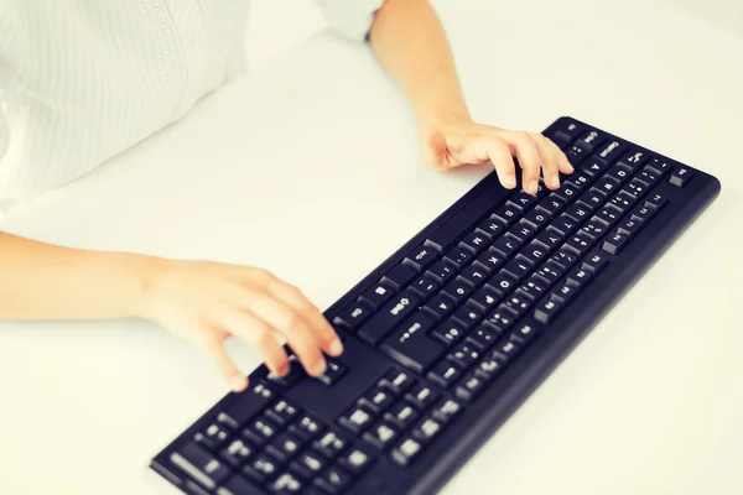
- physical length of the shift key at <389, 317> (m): 0.050
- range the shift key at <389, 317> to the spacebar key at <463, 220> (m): 0.126
